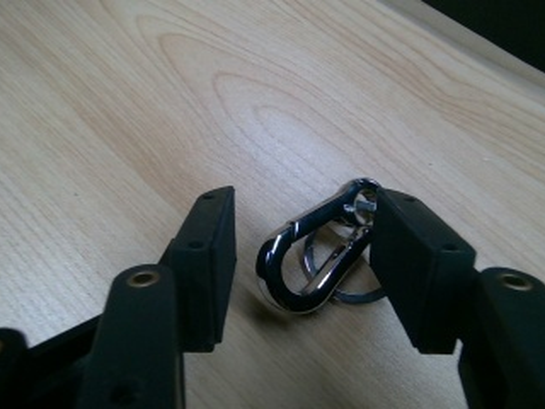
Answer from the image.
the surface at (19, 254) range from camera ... 0.107 m
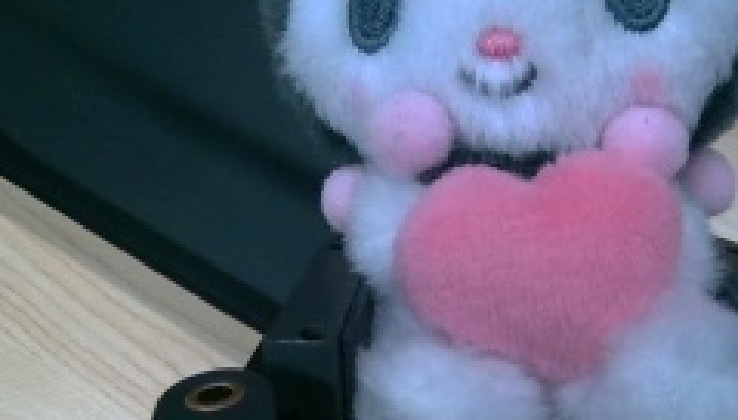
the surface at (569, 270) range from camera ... 0.071 m
